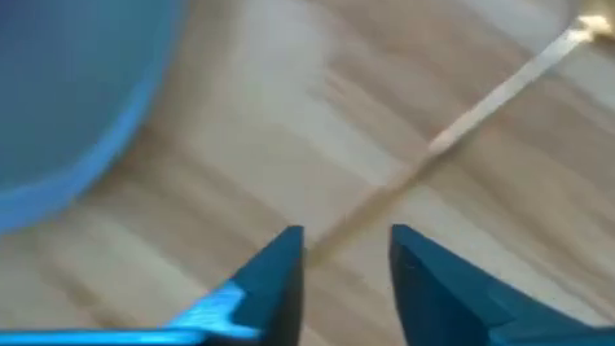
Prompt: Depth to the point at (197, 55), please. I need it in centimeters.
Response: 18 centimeters from the camera.

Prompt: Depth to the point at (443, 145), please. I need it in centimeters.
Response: 17 centimeters from the camera.

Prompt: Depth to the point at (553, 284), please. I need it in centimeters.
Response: 17 centimeters from the camera.

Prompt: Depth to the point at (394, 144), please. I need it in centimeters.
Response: 17 centimeters from the camera.

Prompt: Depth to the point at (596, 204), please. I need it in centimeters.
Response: 16 centimeters from the camera.

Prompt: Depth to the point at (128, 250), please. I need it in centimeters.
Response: 21 centimeters from the camera.

